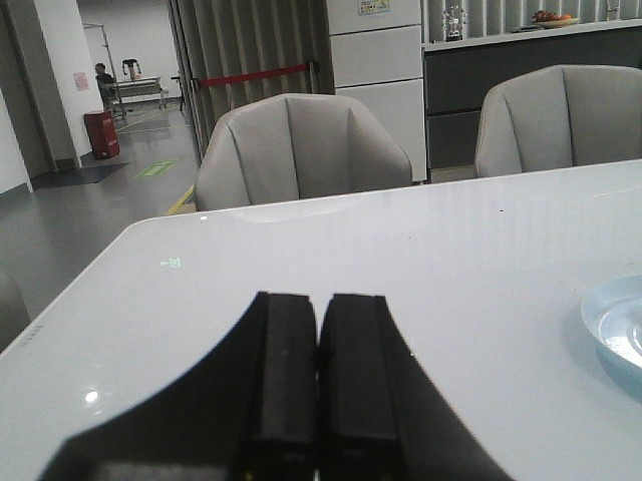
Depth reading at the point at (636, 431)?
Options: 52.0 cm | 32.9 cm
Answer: 32.9 cm
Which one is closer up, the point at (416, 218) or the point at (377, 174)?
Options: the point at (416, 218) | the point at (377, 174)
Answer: the point at (416, 218)
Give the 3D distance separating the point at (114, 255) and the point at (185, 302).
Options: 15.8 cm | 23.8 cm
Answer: 23.8 cm
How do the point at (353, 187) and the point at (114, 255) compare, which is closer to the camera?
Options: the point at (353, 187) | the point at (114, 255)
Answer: the point at (114, 255)
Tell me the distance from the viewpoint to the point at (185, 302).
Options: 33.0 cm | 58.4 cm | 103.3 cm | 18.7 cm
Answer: 58.4 cm
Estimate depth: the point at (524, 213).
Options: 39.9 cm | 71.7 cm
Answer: 71.7 cm
